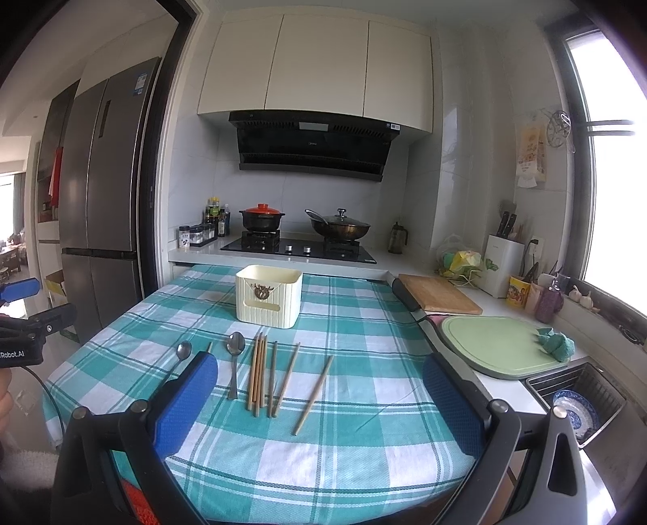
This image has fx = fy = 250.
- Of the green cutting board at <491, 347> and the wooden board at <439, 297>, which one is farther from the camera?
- The wooden board.
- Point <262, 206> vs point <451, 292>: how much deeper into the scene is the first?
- 47.9 centimetres.
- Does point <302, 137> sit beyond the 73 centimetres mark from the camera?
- Yes.
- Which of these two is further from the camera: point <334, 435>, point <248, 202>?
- Point <248, 202>.
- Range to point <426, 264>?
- 115.2 centimetres.
